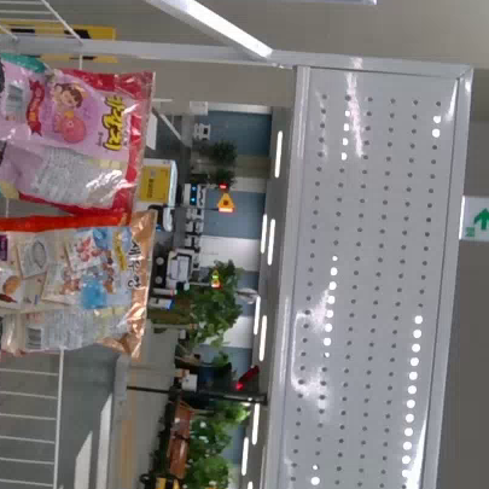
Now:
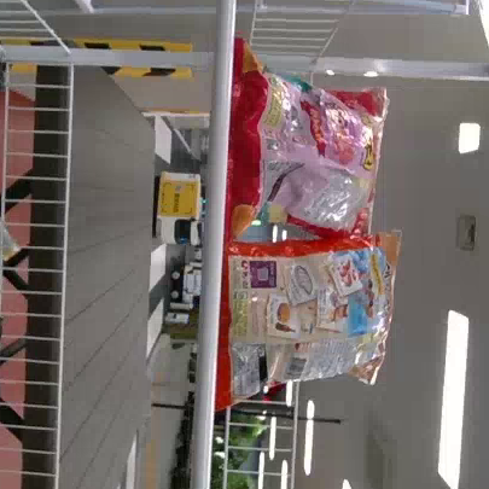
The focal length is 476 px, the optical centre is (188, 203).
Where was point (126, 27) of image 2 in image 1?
[122, 11]
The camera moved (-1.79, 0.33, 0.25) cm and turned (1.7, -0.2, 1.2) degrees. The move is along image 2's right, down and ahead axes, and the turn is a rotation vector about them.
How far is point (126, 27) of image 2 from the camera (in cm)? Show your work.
Same point in image 1: (122, 11)
Lens distortion: small
With the camera's turn undone = (122, 11) rotated by (-1.7, 0.2, -1.2) degrees = (121, 29)
Shift in x = 121 - 126 = -5 px, too small to triangulate
Depth by eye ≈ 158.1 cm
